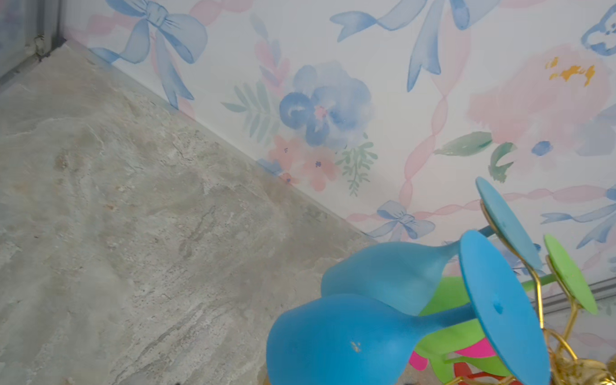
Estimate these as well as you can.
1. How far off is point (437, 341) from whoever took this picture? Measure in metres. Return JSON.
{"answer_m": 0.337}
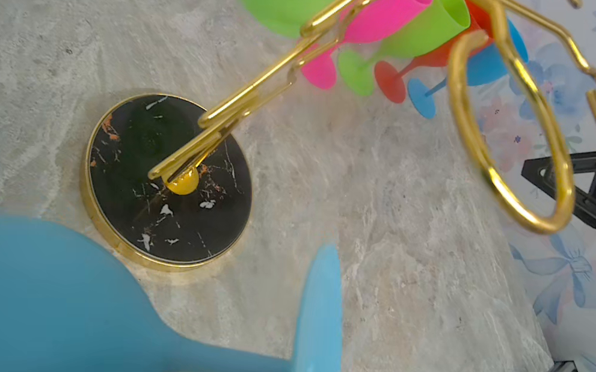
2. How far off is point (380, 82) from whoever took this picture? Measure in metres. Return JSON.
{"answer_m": 0.667}
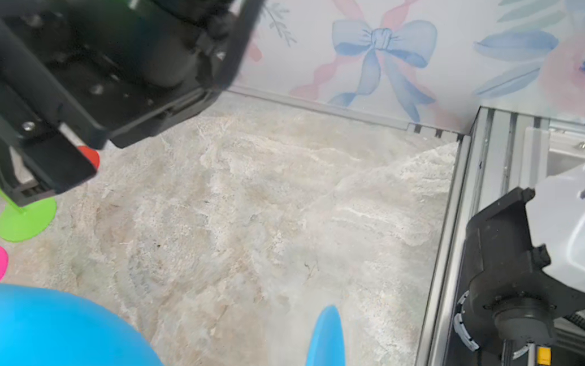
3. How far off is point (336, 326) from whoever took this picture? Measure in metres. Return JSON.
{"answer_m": 0.122}
